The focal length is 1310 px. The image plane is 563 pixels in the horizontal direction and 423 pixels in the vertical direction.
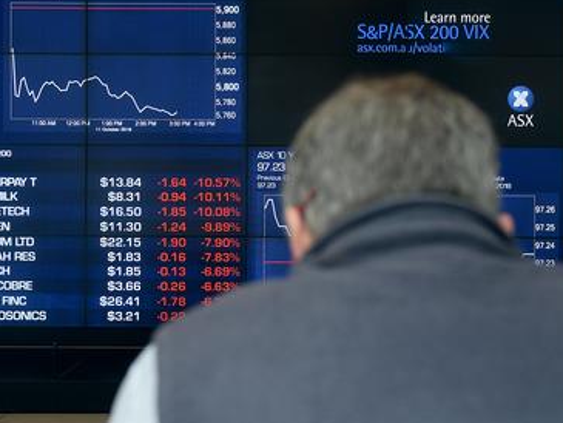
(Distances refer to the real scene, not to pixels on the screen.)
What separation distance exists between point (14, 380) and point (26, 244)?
77 centimetres

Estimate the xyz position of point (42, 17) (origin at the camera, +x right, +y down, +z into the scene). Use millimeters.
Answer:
(-1190, -963, 6493)

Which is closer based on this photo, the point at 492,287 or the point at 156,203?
the point at 492,287

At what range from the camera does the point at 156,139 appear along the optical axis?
256 inches

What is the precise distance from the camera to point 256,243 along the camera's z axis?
652 cm

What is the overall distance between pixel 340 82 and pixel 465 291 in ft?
18.1

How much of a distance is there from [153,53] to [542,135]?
77.4 inches

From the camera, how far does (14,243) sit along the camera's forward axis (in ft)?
21.2

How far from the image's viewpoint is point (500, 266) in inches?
43.4

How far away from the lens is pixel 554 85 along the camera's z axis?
21.4 feet

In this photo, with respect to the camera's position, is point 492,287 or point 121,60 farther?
point 121,60

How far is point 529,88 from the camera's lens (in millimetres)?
6527

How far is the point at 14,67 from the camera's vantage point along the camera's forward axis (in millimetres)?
6471

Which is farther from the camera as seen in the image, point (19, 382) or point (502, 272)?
point (19, 382)

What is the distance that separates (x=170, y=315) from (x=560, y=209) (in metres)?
2.01

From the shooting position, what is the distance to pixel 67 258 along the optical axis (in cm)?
649

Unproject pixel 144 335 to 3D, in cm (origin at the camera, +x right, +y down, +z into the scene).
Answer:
(-69, 62, 653)

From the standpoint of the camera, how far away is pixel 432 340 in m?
1.03

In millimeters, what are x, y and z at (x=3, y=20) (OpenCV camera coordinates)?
(-1383, -949, 6495)

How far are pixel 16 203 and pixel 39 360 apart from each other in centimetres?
81

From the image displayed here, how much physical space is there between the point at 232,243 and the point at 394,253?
5.41 m
